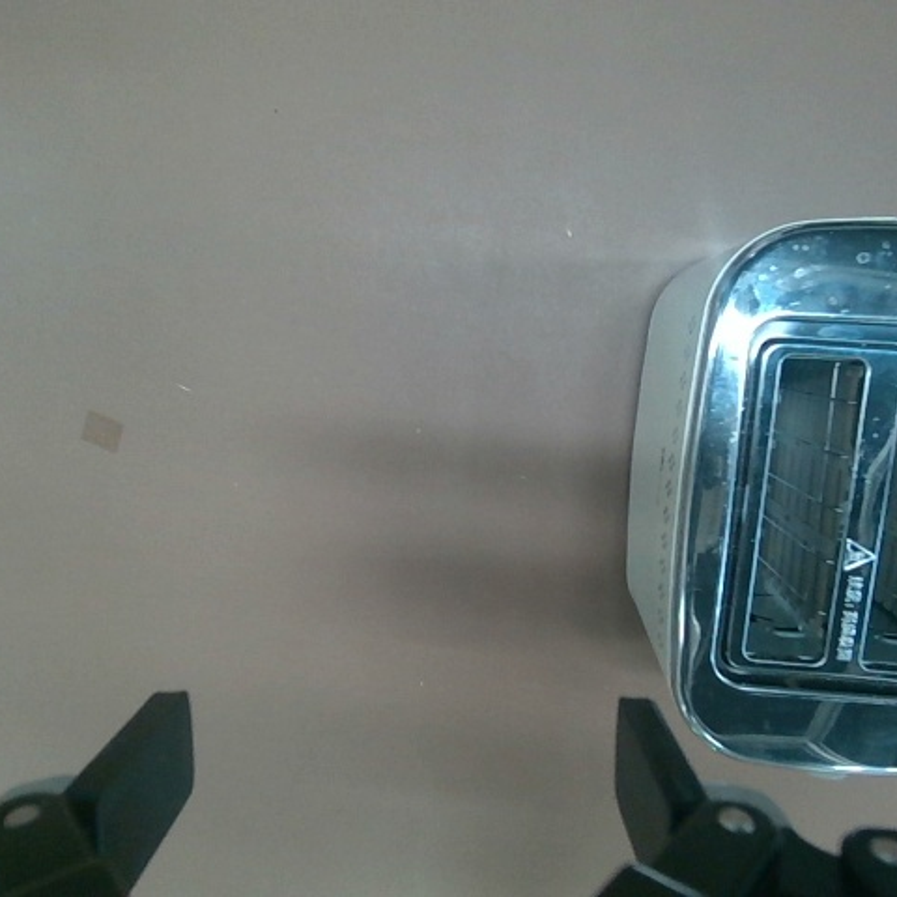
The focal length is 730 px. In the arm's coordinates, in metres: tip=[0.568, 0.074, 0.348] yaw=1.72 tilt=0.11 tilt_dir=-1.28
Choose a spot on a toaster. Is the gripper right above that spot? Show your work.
Toaster: pixel (858, 505)
Where the gripper would land: (492, 470)
Error right in the image ~ 0.170 m
Error up in the image ~ 0.015 m (measured parallel to the ground, though from here the point appears below the landing spot)
Image right, in the arm's axes = (cos(yaw), sin(yaw)) = (cos(1.72), sin(1.72)) = (-0.149, 0.989)
Image up, in the arm's axes = (-sin(yaw), cos(yaw)) = (-0.989, -0.149)
Move = error right * image right + error up * image up = 0.170 * (-0.149, 0.989) + 0.015 * (-0.989, -0.149) = (-0.040, 0.166) m
Target = tip + move = (0.568, 0.074) + (-0.040, 0.166) = (0.528, 0.240) m
Length of the move = sqrt((-0.040)**2 + 0.166**2) = 0.171 m
Lined up (within 0.02 m)? 0.171 >= 0.02, so no
